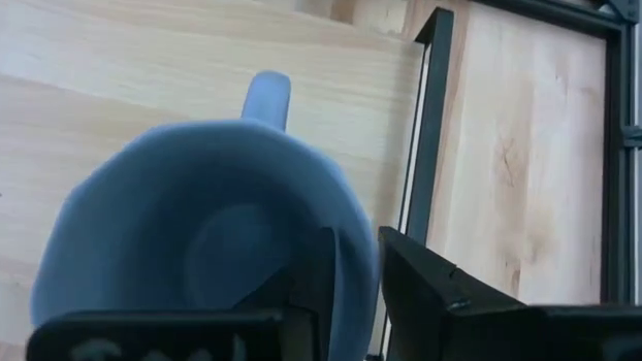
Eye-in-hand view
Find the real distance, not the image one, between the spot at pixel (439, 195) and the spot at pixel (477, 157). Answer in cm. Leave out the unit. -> 6.7
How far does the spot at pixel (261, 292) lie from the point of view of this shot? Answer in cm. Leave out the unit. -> 6.5
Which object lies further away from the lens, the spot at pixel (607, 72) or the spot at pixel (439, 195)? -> spot at pixel (607, 72)
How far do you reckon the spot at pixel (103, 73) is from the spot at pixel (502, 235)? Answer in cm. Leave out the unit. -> 38.4
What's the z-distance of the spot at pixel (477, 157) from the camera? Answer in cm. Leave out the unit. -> 37.7
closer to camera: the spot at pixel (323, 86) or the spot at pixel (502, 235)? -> spot at pixel (323, 86)
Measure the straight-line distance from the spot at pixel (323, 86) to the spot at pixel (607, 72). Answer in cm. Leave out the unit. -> 43.0
